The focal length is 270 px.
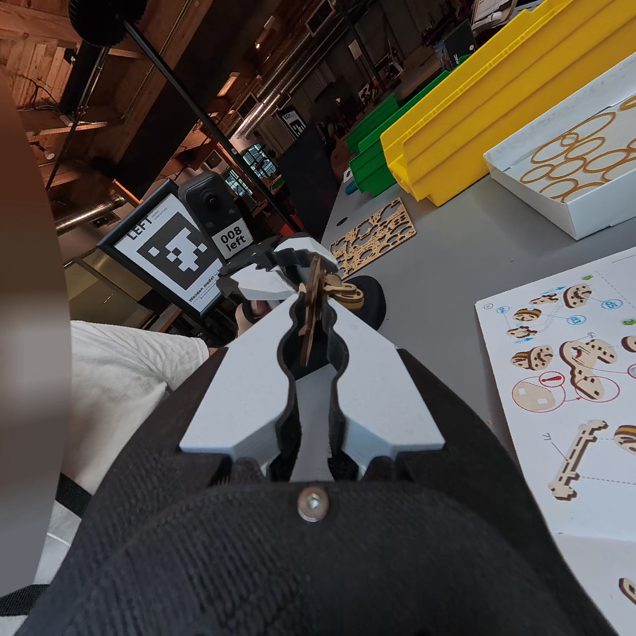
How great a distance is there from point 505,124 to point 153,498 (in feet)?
1.476

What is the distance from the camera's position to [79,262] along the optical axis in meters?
4.566

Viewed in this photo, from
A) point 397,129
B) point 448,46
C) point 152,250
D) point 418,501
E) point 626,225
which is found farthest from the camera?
point 448,46

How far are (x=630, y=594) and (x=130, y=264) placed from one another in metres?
0.871

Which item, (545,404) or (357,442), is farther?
(545,404)

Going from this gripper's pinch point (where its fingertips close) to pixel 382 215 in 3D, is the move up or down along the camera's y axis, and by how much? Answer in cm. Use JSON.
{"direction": "up", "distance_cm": 18.1}

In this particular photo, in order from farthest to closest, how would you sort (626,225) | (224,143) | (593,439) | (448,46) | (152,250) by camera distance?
(224,143) > (448,46) > (152,250) > (626,225) > (593,439)

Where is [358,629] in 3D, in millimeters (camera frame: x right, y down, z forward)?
(6, 43, 37)

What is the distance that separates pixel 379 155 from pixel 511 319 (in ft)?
1.764

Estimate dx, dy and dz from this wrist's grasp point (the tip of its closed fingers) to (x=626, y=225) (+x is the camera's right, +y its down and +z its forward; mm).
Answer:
(212, -50, 28)

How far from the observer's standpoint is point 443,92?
446 mm

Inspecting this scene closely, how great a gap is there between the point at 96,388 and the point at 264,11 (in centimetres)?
573.5

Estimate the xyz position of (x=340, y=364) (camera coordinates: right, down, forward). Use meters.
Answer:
(0.009, 0.018, 0.105)

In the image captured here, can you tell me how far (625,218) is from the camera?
183 mm

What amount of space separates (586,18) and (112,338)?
0.638 meters

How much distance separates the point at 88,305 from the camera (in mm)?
4296

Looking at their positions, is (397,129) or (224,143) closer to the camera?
(397,129)

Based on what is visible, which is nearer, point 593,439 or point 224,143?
point 593,439

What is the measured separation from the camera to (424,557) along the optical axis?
43mm

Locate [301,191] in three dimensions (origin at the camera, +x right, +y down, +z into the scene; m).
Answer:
(-0.087, -0.683, 1.442)

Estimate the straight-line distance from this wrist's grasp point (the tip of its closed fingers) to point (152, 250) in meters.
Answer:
0.722

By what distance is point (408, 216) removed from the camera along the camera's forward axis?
424 mm

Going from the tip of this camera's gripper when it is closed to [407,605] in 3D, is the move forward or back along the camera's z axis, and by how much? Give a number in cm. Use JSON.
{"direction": "back", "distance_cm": 11.4}

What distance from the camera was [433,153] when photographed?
1.087 ft

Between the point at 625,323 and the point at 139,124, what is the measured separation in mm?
6211

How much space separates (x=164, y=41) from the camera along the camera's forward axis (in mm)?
3774

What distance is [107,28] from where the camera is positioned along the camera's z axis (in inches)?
49.83
